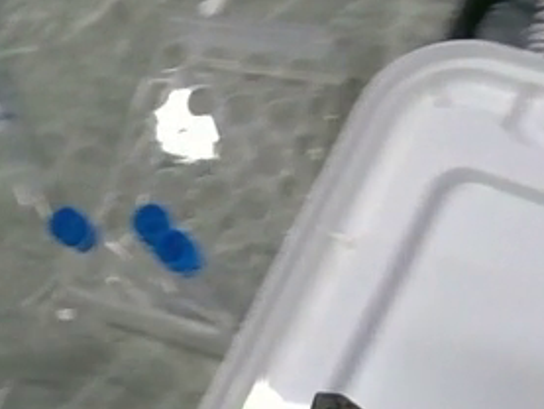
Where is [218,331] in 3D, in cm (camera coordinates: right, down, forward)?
(-2.3, 5.2, 35.0)

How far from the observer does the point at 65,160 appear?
40.5 centimetres

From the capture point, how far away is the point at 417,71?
1.038 feet

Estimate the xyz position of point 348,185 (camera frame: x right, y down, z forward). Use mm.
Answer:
(26, -6, 312)

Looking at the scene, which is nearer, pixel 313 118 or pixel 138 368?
pixel 138 368

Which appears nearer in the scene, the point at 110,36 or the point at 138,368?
the point at 138,368

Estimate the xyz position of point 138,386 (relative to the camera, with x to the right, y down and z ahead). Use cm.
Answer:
(-5.7, 7.6, 35.0)

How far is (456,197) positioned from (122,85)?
18.1 cm

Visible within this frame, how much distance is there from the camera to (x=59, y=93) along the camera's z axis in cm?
42.2

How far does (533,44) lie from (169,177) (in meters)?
0.156

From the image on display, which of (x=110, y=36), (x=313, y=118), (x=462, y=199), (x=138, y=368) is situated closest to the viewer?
(x=462, y=199)

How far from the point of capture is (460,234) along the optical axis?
0.988 feet

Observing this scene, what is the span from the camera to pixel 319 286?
304 mm

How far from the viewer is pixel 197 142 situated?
1.278 feet

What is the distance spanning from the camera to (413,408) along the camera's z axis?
0.283 meters

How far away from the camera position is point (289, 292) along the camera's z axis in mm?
301

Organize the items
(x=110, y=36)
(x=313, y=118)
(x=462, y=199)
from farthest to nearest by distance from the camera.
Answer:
(x=110, y=36) → (x=313, y=118) → (x=462, y=199)

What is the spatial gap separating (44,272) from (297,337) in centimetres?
14.3

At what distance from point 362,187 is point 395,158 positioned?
1.5cm

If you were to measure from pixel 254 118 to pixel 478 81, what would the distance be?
0.350ft

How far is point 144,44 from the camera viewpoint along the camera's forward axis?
16.50 inches

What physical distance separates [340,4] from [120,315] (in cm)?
16.9
